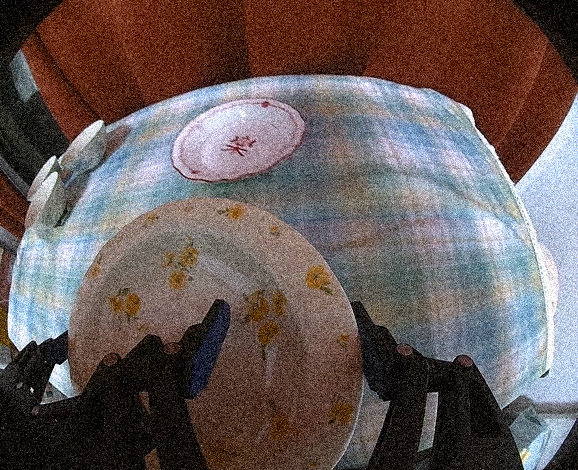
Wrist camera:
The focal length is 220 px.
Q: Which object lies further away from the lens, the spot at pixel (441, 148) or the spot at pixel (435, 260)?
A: the spot at pixel (441, 148)
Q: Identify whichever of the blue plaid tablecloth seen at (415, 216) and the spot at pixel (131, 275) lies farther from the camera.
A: the blue plaid tablecloth seen at (415, 216)
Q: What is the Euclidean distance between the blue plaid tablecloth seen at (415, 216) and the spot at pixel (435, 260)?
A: approx. 5 cm
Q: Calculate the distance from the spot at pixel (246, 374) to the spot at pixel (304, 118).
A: approx. 33 cm
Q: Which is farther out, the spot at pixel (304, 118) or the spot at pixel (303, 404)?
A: the spot at pixel (304, 118)
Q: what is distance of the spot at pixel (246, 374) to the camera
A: approx. 11 cm
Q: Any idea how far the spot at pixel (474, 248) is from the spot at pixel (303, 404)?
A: approx. 26 cm
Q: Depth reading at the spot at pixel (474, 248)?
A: approx. 20 cm
